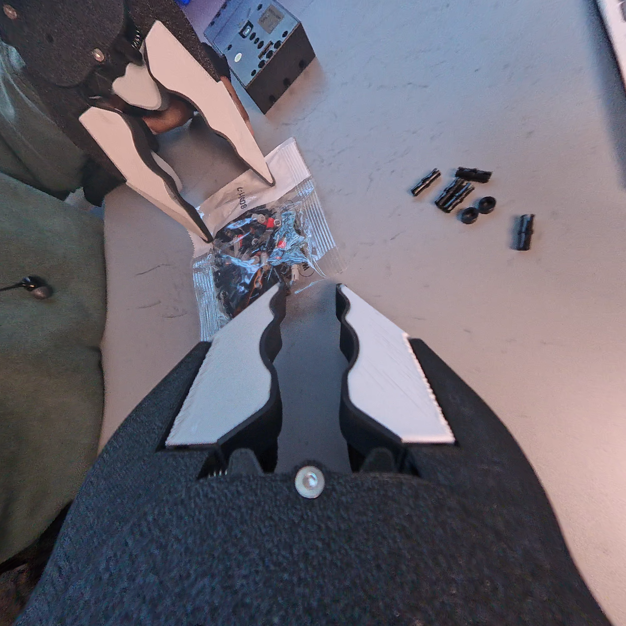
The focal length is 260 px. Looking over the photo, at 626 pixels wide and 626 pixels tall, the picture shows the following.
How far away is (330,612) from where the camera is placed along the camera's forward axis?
3.7 centimetres

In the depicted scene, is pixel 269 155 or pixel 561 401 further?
pixel 269 155

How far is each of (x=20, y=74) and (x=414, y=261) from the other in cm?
40.9

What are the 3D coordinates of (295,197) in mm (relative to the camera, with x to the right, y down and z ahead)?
(-13, -84, 190)

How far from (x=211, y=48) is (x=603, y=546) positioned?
370 mm

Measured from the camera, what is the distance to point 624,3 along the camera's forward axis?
0.12 meters

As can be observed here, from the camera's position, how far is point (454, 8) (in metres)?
0.15

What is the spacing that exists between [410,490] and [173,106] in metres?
0.28

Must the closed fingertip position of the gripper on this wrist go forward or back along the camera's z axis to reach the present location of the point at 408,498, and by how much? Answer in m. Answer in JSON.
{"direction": "back", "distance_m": 0.103}

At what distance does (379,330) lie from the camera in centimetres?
10.0

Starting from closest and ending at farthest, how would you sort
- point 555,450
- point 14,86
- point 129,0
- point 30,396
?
point 555,450, point 129,0, point 30,396, point 14,86

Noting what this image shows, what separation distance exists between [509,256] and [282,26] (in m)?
0.22

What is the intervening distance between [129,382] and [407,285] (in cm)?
26.4

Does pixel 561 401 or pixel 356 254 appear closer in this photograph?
pixel 561 401

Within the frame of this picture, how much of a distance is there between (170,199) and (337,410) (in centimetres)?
18.7

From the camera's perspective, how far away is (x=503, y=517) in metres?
0.05

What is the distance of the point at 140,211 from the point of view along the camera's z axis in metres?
0.29

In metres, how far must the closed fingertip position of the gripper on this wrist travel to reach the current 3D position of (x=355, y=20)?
0.20

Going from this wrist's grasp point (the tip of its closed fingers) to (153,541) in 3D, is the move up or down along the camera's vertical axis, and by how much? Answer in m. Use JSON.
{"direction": "down", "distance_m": 0.053}

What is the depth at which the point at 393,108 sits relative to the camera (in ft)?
0.54

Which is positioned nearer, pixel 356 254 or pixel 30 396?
pixel 356 254

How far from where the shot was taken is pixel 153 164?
0.19m

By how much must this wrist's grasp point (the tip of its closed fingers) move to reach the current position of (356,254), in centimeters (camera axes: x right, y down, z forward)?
(2.7, -2.2, 0.9)

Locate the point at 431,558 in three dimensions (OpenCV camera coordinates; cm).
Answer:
(1.9, 3.9, 4.2)

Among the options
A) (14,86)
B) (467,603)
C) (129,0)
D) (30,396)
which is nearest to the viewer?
(467,603)

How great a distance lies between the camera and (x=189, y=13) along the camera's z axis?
0.986ft

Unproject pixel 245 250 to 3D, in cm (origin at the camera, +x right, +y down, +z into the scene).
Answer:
(-5.1, -4.7, 19.8)
